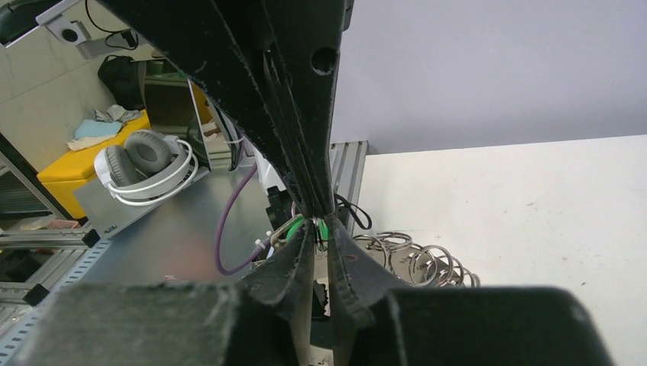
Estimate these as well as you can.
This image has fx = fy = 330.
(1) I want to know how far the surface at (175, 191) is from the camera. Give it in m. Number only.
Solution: 0.670
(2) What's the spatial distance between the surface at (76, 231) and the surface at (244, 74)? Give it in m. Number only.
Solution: 0.737
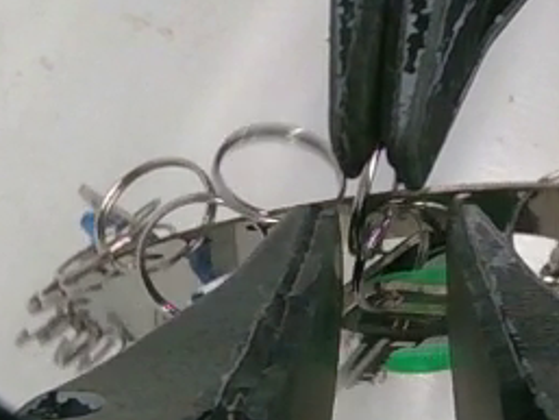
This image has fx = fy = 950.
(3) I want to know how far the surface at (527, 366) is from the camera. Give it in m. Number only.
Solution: 0.083
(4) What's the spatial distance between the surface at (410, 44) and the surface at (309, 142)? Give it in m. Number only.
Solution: 0.272
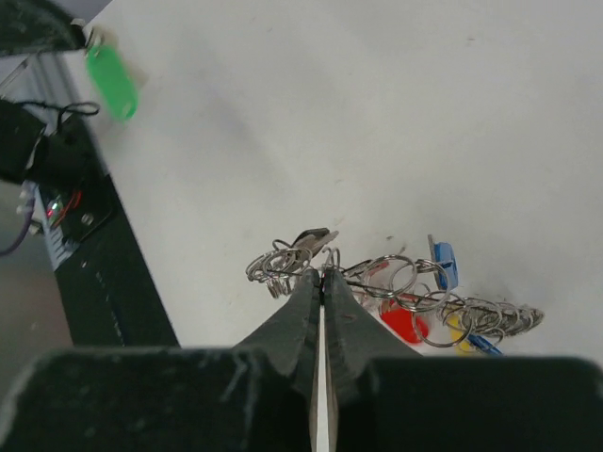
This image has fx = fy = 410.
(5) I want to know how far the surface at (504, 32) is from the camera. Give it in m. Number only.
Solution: 0.368
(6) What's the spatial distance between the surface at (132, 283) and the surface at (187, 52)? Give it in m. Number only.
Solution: 0.306
